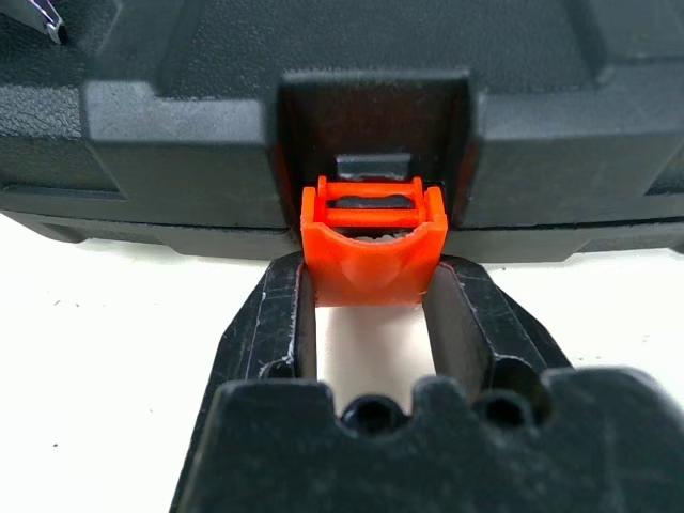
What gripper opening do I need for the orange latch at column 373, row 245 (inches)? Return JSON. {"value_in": 1.2}
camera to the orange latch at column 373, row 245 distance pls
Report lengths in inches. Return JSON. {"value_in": 3.4}
